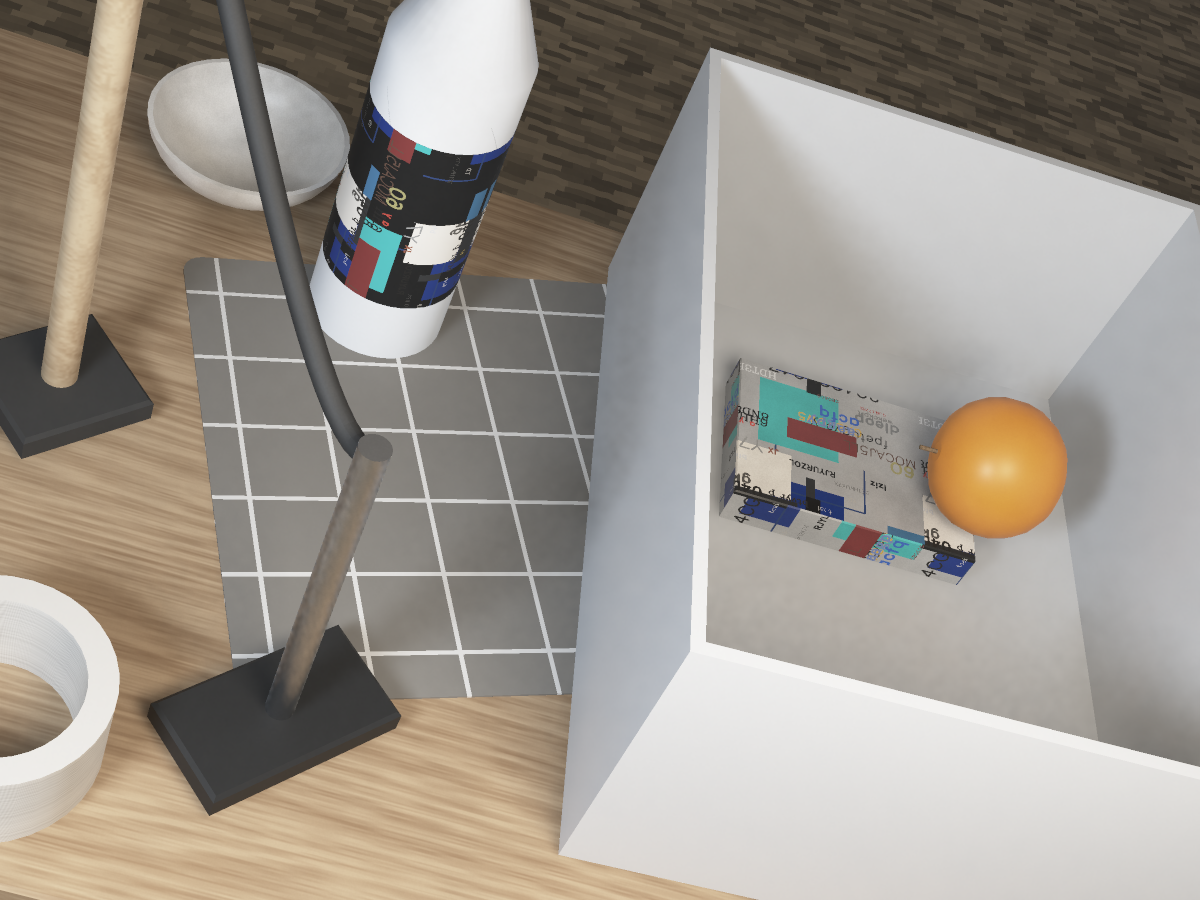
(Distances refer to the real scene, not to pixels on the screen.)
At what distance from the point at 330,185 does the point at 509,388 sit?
17.3 centimetres

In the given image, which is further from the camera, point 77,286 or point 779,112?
point 779,112

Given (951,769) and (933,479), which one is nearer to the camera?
(951,769)

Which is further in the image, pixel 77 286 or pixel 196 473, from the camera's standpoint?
pixel 196 473

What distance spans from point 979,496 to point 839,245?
0.19 metres

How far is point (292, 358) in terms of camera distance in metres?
0.97

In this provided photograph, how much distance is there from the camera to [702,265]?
861 mm

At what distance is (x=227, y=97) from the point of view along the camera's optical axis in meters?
1.06

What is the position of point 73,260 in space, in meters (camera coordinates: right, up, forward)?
(-0.239, 0.086, 0.824)

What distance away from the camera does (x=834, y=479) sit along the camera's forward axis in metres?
1.00

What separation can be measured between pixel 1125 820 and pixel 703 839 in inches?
7.19

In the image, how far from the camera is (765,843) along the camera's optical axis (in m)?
0.81

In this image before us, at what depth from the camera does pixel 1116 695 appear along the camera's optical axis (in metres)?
0.97

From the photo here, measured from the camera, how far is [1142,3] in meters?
3.26

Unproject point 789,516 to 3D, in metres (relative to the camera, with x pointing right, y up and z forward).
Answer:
(0.103, -0.036, 0.987)

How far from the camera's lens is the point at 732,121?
1005 mm

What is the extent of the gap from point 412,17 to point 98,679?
337mm

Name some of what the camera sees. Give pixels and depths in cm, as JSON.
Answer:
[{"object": "bowl", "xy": [218, 140], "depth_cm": 105.4}]
